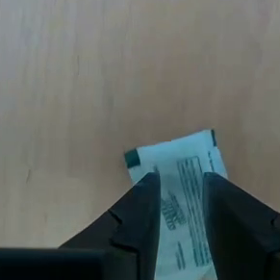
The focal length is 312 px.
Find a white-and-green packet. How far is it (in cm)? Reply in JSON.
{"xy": [176, 165], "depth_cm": 11.1}
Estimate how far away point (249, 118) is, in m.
0.115
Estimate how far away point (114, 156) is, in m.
0.116
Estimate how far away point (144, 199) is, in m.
0.081
